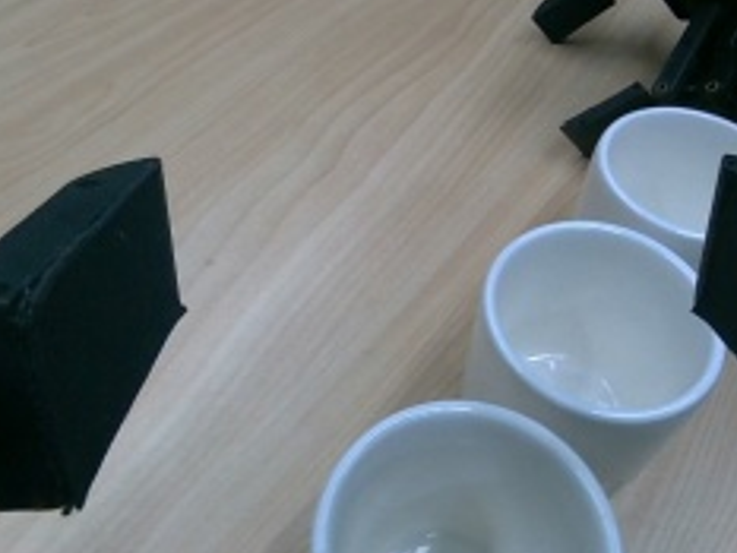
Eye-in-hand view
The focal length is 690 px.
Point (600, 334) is 40 mm above the work surface.
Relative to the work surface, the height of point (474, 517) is 30 mm.
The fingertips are 140 mm off the work surface.
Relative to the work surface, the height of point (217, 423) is 0 mm.
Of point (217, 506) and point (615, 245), point (615, 245) is higher.
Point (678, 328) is 61 mm above the work surface.
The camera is 217 mm above the work surface.
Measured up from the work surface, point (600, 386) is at 27 mm.
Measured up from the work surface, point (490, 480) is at 49 mm.
